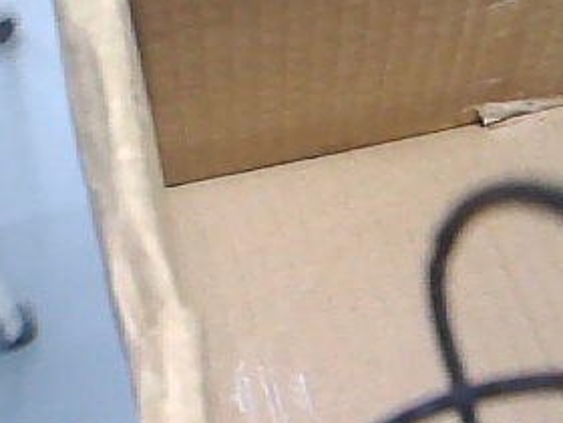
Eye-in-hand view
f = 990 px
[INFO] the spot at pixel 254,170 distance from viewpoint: 13.9 inches
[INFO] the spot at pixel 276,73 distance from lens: 12.2 inches
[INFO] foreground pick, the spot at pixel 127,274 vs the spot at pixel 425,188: the spot at pixel 127,274
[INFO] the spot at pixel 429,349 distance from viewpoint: 13.0 inches
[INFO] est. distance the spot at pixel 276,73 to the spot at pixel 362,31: 1.2 inches
